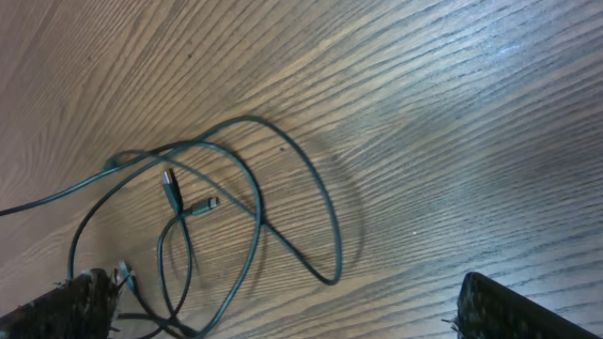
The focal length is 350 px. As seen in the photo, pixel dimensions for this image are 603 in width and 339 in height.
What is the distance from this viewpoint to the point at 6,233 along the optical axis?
1.983ft

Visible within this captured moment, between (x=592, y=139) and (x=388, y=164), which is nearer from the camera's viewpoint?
(x=592, y=139)

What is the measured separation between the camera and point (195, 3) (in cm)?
27.6

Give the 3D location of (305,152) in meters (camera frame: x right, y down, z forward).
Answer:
(0.003, -0.013, 0.259)

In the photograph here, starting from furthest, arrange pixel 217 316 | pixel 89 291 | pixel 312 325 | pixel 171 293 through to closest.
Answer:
1. pixel 171 293
2. pixel 217 316
3. pixel 312 325
4. pixel 89 291

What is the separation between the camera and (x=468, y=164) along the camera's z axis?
0.207 meters

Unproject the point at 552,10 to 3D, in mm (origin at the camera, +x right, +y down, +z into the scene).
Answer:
(123, -78, 170)

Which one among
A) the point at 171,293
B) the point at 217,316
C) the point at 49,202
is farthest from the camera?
the point at 49,202

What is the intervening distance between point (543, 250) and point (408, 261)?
77mm

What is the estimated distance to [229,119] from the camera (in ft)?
0.942

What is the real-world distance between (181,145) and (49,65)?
9.18 inches

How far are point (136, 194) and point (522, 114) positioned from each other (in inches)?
14.20

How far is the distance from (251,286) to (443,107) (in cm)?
22.7

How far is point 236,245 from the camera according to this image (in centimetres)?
31.9

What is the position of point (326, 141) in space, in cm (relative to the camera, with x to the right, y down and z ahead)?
(1.8, -2.0, 24.9)

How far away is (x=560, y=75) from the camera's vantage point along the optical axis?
175mm

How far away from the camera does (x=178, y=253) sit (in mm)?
367

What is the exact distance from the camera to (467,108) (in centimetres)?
19.9

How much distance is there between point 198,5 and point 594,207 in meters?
0.295

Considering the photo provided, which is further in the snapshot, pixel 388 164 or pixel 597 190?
pixel 388 164

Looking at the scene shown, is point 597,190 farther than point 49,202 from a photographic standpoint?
No

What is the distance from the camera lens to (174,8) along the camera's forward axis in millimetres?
287
